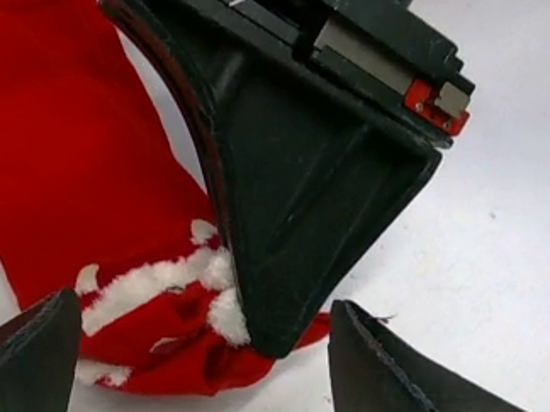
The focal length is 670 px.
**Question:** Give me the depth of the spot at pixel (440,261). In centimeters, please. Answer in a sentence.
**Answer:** From the viewpoint of this photo, the spot at pixel (440,261) is 30.8 cm away.

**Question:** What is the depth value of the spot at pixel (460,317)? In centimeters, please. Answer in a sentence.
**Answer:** The spot at pixel (460,317) is at a depth of 29.7 cm.

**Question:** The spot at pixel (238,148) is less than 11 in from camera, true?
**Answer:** Yes.

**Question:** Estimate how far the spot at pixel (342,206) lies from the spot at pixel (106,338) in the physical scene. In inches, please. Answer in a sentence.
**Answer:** The distance from the spot at pixel (106,338) to the spot at pixel (342,206) is 3.3 in.

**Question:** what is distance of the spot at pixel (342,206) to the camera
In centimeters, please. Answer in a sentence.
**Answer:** The spot at pixel (342,206) lies at roughly 19.2 cm from the camera.

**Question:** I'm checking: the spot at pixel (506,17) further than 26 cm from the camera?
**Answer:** Yes.

